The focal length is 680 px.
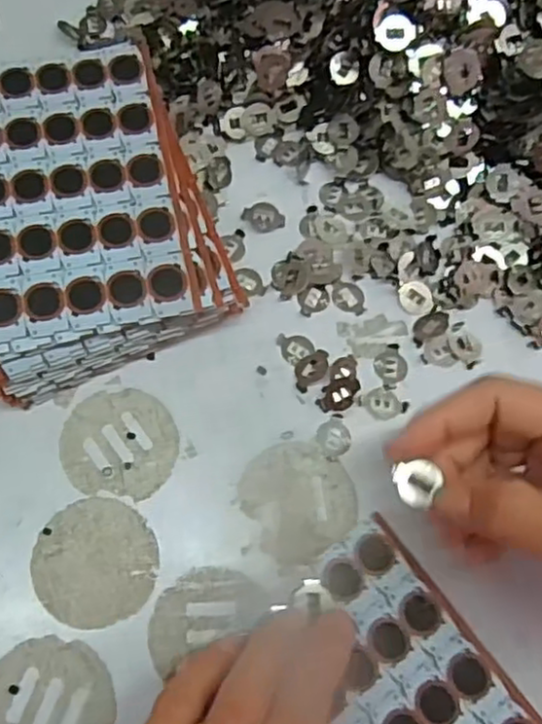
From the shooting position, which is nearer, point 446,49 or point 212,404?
point 212,404

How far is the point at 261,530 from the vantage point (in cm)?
30.5

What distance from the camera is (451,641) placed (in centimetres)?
30.0

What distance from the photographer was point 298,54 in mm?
363

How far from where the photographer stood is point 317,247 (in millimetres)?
356

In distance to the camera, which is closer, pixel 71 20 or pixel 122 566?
pixel 122 566

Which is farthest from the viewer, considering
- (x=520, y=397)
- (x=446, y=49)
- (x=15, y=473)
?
(x=446, y=49)

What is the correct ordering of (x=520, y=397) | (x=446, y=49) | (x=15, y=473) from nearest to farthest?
1. (x=520, y=397)
2. (x=15, y=473)
3. (x=446, y=49)

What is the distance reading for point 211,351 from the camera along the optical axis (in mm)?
331

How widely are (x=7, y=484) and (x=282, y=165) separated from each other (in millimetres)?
221

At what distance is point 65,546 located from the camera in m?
0.291

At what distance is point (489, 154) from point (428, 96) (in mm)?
44

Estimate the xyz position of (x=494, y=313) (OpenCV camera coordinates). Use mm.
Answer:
(111, -25, 360)

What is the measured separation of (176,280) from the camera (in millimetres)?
298

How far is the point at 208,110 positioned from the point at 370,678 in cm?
29.1

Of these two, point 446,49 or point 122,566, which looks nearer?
point 122,566

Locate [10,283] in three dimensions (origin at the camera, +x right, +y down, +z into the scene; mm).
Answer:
(-115, -35, 286)

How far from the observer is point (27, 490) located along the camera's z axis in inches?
11.65

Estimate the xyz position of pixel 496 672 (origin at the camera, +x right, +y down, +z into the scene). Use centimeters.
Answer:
(9.3, 13.1, 30.0)

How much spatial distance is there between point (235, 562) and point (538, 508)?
0.409ft

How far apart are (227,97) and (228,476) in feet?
0.686

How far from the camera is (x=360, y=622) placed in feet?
0.975

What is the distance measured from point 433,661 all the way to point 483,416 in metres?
0.111
